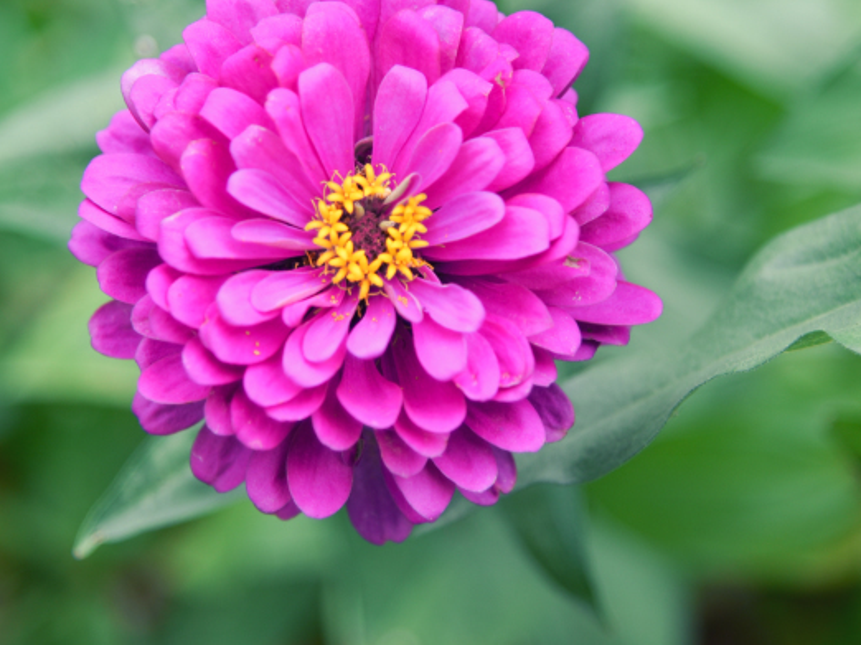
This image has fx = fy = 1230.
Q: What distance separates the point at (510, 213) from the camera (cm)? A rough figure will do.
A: approx. 15cm
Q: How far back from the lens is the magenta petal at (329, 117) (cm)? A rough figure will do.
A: approx. 16cm
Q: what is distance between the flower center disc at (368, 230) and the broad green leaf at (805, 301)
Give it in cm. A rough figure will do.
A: approx. 6cm
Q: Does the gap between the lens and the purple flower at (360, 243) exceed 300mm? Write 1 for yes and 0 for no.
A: 0
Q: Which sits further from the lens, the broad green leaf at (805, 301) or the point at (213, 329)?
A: the broad green leaf at (805, 301)
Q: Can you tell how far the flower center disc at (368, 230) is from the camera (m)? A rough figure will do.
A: approx. 0.17m
